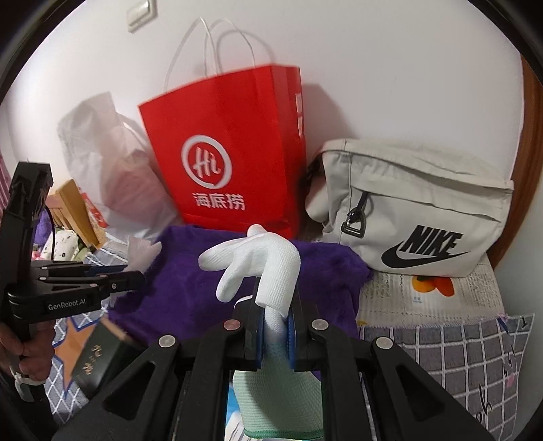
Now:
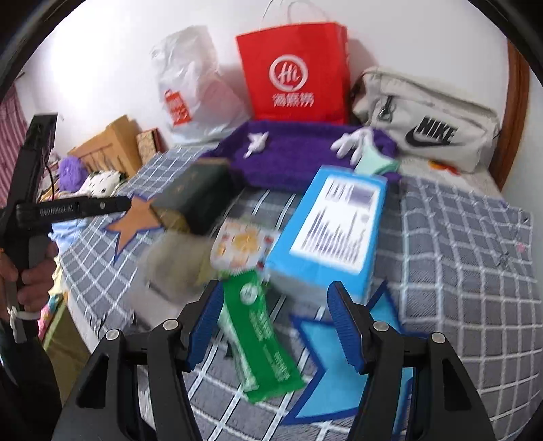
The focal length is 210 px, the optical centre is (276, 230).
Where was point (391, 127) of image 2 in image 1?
[363, 242]
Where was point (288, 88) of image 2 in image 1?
[209, 185]
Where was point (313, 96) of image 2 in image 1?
[242, 198]
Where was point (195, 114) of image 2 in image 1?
[110, 220]
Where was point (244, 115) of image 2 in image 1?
[168, 212]
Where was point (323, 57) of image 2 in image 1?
[252, 134]
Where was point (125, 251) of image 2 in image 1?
[70, 392]
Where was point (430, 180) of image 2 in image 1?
[410, 324]
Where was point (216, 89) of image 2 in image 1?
[128, 183]
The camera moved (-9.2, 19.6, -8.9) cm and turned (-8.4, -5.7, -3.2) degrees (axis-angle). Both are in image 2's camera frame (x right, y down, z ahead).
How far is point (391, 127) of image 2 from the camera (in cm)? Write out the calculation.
Same point in image 1: (363, 242)
Lens distortion: too large to triangulate
Depth by eye ~ 34.1 cm
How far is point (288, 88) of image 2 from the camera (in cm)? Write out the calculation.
Same point in image 1: (209, 185)
Lens distortion: too large to triangulate
Depth by eye ~ 38.2 cm
